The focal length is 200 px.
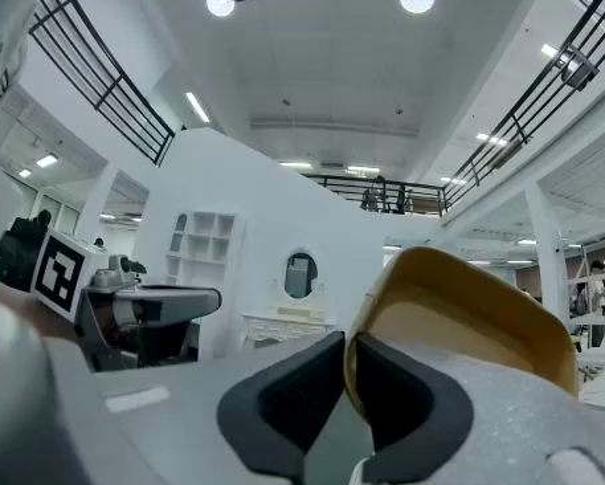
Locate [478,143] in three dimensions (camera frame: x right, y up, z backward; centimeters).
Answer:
(509.5, 300.6, -409.0)

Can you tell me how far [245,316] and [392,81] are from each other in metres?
5.389

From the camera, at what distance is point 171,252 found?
254.2cm

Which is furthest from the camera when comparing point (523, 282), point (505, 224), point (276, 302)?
point (523, 282)

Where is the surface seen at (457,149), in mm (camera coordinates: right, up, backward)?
(4652, 2943, -4612)

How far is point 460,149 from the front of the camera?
4551 mm

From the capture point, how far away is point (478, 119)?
11.423 feet

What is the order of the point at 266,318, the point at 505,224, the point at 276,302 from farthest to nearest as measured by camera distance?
the point at 505,224, the point at 276,302, the point at 266,318

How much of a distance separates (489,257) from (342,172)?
5746 millimetres

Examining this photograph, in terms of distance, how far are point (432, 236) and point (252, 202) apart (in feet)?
11.641

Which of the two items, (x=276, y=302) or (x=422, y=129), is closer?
(x=276, y=302)

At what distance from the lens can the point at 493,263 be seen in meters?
4.491

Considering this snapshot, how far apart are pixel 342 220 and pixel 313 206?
1.409 ft

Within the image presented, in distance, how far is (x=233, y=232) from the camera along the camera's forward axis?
2.490 m

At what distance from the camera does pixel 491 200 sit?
2.039 m

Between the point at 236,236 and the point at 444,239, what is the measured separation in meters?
3.952

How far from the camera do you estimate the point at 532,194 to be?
4.230 feet

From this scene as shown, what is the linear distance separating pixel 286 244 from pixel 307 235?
288 mm

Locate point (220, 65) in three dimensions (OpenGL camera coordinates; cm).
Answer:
(-225.8, 423.4, -393.1)

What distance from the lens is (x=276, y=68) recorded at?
3.991 metres

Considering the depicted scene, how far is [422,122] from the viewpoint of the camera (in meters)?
4.284

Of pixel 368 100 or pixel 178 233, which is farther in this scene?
pixel 368 100

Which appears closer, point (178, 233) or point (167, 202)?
point (178, 233)
